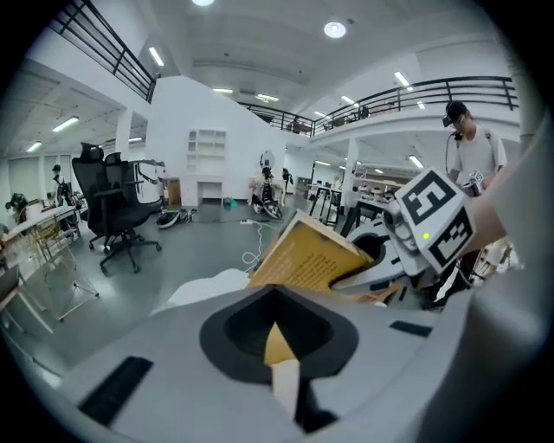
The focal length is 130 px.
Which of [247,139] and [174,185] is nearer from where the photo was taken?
[174,185]

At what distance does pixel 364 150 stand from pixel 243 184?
4928mm

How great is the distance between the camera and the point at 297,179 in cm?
679.6

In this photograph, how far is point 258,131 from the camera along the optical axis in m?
3.15

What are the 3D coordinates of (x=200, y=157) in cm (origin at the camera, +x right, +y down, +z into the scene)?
(-189.4, -161.5, 280.8)

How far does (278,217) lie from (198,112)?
3.32 m

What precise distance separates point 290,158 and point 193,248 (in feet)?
20.75

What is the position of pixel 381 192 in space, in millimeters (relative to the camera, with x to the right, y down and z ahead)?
(2683, -744, 2779)

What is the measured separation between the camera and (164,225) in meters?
1.53

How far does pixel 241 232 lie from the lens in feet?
5.99

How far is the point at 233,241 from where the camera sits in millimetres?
1542

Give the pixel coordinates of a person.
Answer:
[472,148]

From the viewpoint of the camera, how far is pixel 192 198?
9.027ft

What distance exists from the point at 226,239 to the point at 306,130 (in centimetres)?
604.9

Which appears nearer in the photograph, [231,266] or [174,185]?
[231,266]

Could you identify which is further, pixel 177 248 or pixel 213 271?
pixel 177 248

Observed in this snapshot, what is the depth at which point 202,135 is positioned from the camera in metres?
2.63

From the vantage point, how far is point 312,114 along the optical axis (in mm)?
6799
